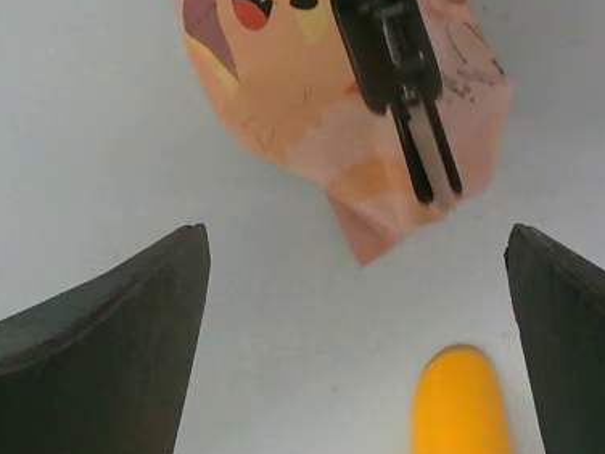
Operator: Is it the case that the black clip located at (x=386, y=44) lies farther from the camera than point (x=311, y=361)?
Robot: no
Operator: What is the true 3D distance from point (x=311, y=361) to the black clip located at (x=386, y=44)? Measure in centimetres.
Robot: 22.6
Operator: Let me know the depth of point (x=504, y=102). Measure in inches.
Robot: 8.9
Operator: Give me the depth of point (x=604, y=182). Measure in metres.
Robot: 0.359
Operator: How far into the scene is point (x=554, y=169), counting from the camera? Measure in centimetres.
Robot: 35.6
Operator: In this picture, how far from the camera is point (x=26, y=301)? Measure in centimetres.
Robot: 33.7
